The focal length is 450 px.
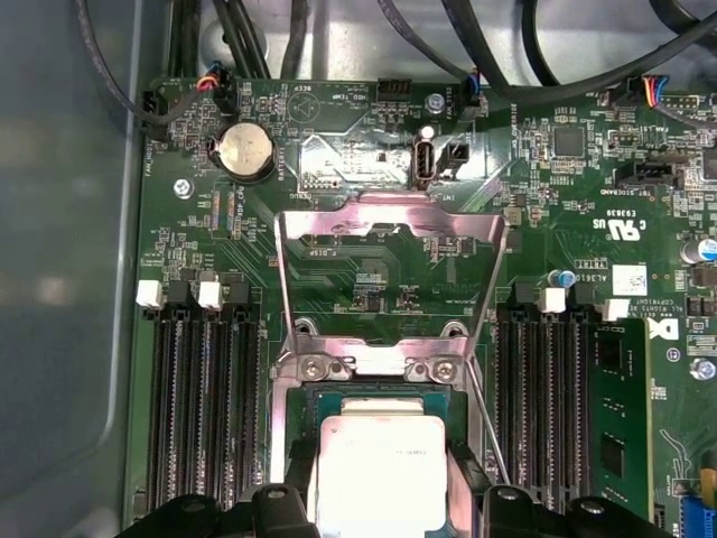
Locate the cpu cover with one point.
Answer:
[385,220]

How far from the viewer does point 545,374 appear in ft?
0.52

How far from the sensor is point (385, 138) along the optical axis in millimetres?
169

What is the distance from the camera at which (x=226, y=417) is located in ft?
0.52

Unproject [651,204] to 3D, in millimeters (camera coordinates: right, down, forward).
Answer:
(113, -26, 168)

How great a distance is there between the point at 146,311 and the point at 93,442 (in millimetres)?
45

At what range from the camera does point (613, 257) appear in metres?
0.17

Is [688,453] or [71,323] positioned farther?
[688,453]

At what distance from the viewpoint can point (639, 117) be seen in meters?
0.17

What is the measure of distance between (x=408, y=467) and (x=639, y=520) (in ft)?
0.22

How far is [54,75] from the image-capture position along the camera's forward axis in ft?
0.40

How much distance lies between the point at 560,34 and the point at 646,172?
72 mm

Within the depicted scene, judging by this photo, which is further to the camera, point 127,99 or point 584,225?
point 584,225

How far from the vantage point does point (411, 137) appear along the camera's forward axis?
0.556 ft

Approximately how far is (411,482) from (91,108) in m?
0.16

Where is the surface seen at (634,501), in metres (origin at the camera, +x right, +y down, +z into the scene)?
(0.084, 0.069, 0.133)

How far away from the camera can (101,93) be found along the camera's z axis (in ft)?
0.47
